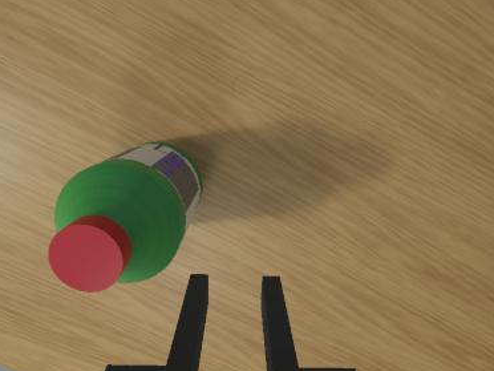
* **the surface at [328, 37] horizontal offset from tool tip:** 6.1 cm right.
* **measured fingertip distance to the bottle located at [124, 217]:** 7.5 cm.
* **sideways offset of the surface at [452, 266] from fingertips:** 17.1 cm right.
